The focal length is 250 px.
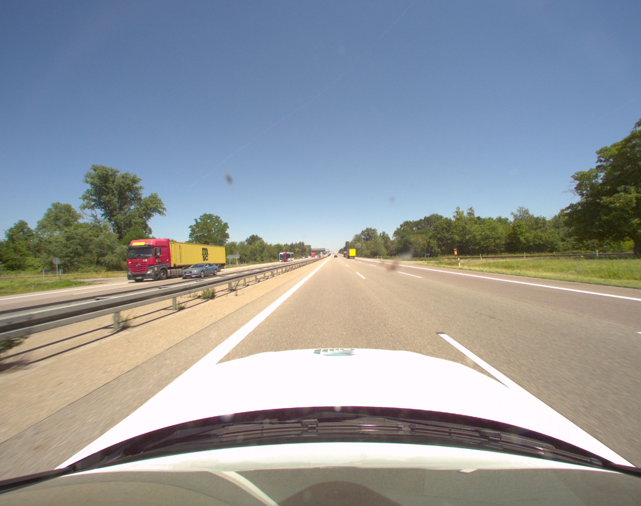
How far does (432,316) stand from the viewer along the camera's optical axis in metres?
6.05

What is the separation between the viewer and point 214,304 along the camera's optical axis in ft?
27.7

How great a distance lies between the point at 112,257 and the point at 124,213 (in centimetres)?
2988

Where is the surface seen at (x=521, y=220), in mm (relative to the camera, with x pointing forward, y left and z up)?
(56368, -46542, 7406)

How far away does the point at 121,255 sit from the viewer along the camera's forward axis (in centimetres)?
5824

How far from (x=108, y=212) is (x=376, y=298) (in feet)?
326

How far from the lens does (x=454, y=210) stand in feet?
226

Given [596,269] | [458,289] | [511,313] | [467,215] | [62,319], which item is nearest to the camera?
[62,319]

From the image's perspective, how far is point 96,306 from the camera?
16.1 ft

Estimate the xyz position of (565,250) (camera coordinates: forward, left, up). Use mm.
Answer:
(50090, -50792, 462)

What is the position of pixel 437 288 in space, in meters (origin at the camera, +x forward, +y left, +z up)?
(11.06, -5.26, -1.56)

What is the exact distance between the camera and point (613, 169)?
22.2m

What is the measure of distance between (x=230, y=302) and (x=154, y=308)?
7.15 feet

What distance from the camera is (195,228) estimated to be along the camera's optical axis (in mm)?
80031

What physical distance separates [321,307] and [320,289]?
13.0 feet

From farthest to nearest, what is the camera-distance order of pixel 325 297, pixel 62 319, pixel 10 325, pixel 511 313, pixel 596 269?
pixel 596 269 > pixel 325 297 > pixel 511 313 > pixel 62 319 > pixel 10 325

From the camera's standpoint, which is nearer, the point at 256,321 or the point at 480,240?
the point at 256,321

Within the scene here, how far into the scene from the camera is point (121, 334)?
5331 millimetres

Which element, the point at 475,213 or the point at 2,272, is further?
the point at 475,213

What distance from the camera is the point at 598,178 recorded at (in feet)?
79.1

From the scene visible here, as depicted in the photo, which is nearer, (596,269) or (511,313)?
(511,313)

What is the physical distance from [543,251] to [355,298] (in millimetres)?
64162

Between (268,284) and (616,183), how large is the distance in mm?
32254
